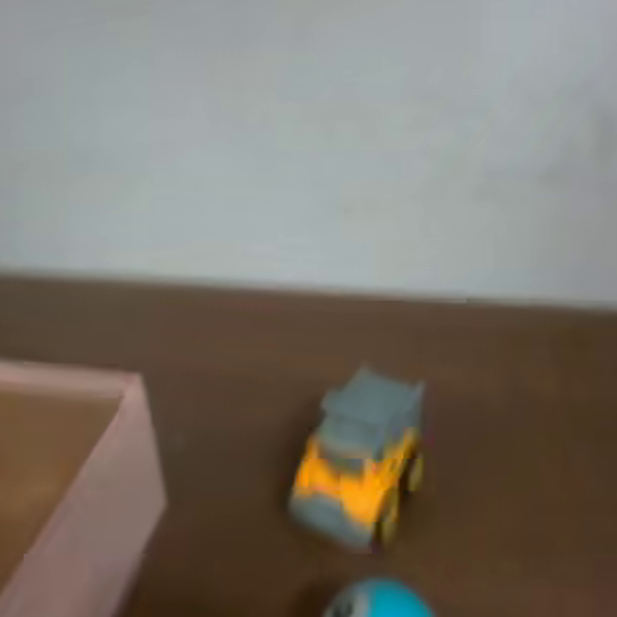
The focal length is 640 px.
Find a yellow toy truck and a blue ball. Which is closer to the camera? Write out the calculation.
Yellow toy truck: pixel (362, 455), depth ≈ 37.7 cm
Blue ball: pixel (388, 604), depth ≈ 29.5 cm
Depths: 29.5 < 37.7
Closer: blue ball
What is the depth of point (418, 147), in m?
0.587
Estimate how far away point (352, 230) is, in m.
0.643
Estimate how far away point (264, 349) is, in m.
0.589
